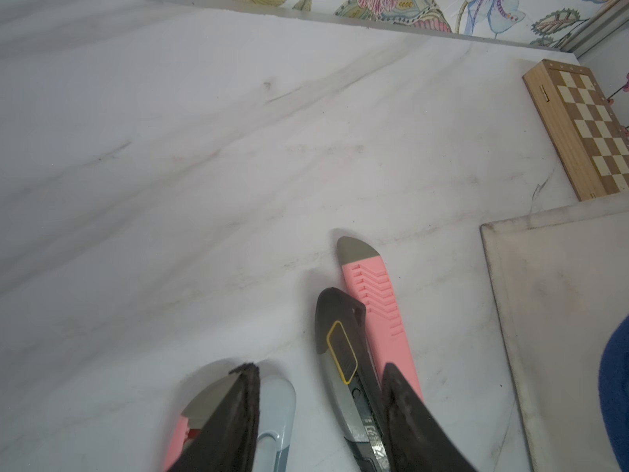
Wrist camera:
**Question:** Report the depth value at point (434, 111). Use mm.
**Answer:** 293 millimeters.

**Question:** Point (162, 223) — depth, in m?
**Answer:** 0.175 meters.

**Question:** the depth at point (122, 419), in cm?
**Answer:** 14.4 centimeters.

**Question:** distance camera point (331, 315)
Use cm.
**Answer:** 17.1 centimeters.

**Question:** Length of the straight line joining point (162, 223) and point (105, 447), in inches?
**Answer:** 4.5 inches.

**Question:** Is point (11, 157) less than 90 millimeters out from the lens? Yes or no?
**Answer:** No.

